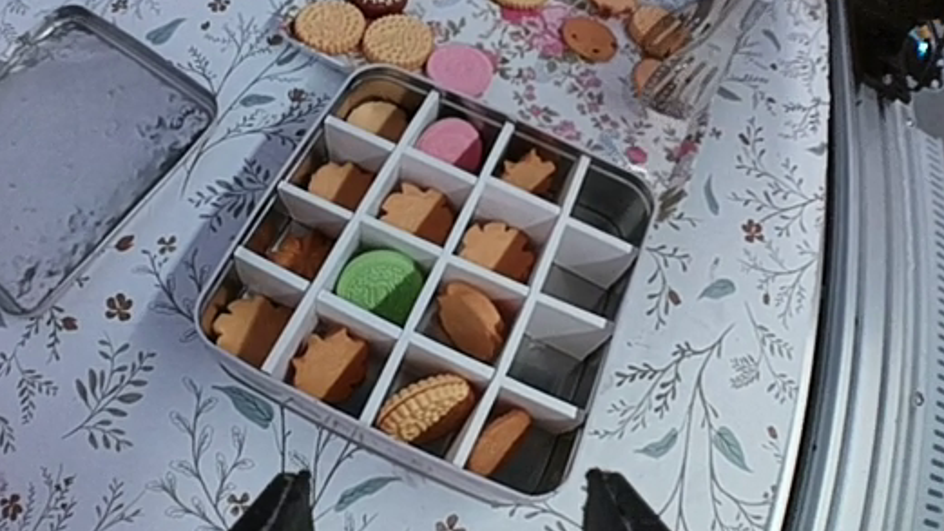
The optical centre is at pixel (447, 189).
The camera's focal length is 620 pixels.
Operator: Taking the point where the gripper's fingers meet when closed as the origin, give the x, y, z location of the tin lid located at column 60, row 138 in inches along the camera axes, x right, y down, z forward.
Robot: [-9.9, -3.3, 9.9]
